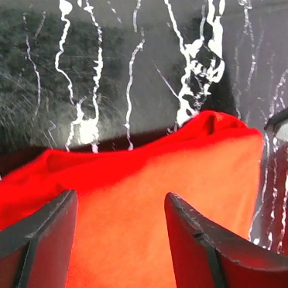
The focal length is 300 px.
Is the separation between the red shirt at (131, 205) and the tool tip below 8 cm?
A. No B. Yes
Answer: B.
